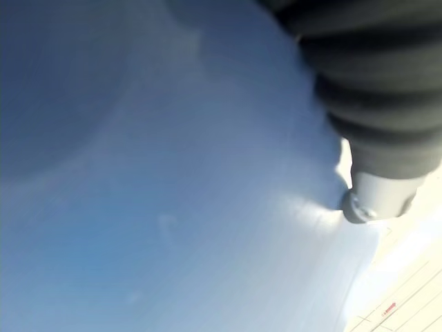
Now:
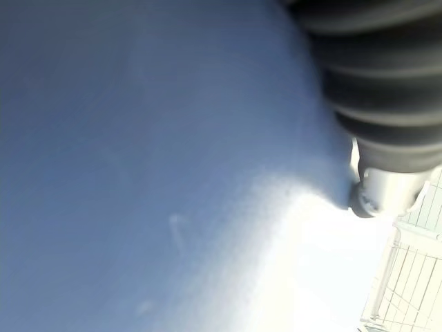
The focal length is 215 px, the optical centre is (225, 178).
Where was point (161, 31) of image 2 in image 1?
out of view
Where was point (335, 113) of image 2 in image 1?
on the gripper
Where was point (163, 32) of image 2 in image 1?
out of view
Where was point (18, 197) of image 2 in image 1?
out of view
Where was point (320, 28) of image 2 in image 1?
on the gripper
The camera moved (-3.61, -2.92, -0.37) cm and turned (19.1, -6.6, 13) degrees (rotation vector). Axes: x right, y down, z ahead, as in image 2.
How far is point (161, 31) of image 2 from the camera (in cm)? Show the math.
Same point in image 1: out of view, so can't triangulate
Estimated depth ≈ 5.7 cm
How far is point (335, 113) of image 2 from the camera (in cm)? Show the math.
Same point in image 1: it moves with the camera, so can't triangulate
Estimated depth ≈ 8.6 cm
